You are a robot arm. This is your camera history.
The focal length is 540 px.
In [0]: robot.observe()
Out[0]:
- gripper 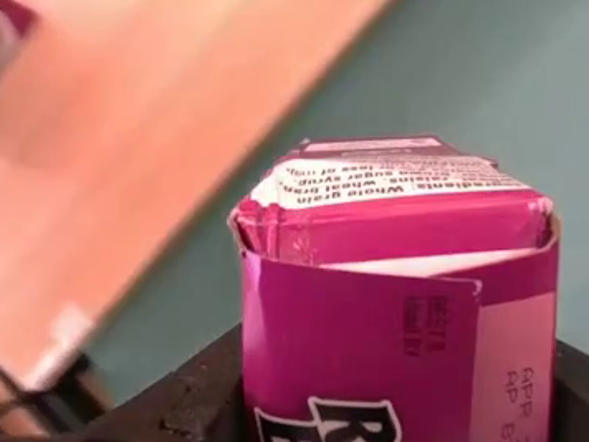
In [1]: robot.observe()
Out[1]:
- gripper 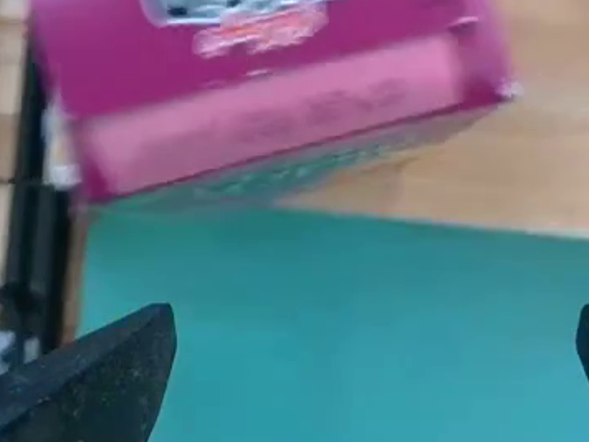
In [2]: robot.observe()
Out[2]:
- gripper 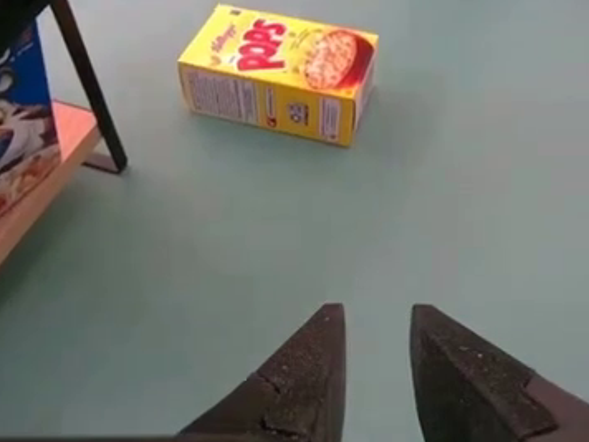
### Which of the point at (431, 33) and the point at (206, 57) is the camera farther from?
point at (431, 33)

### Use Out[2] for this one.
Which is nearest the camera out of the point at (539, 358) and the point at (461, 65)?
point at (539, 358)

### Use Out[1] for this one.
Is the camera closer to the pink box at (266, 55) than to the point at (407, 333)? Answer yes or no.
Yes.

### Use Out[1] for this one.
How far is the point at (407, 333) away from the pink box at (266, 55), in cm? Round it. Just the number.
20

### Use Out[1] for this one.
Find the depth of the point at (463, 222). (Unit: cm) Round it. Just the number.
21

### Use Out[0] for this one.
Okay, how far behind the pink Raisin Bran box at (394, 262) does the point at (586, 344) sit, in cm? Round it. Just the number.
18

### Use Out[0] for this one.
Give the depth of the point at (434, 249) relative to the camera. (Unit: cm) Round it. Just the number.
6

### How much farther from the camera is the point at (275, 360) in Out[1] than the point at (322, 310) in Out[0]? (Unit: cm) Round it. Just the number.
19

